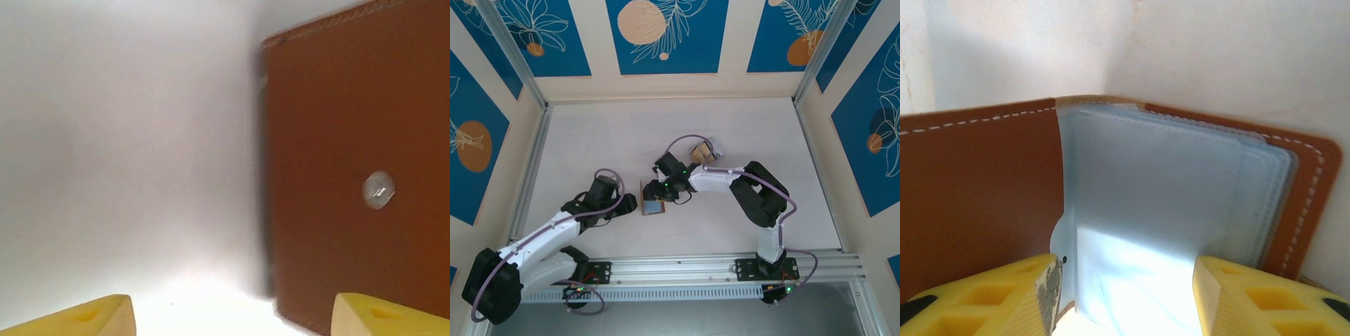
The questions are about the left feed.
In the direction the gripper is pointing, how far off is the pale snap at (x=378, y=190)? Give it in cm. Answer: Something like 3.0 cm.
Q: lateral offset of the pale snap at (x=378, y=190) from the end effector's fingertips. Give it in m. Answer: 0.041 m right to line up with the pale snap at (x=378, y=190).
